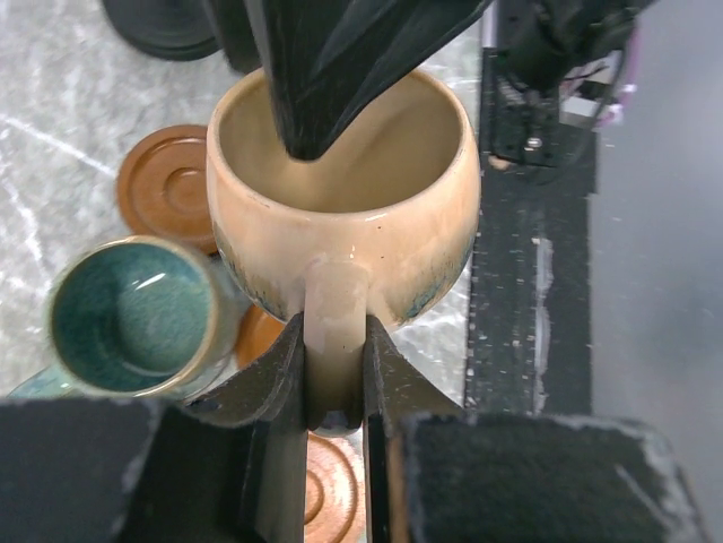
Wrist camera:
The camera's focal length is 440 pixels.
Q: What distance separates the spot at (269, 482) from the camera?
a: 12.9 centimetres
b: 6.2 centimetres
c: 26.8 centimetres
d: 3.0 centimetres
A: b
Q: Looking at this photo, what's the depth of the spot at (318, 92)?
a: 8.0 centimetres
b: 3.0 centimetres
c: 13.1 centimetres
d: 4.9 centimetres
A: c
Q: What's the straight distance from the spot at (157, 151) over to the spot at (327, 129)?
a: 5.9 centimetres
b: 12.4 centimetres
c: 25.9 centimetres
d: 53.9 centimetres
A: c
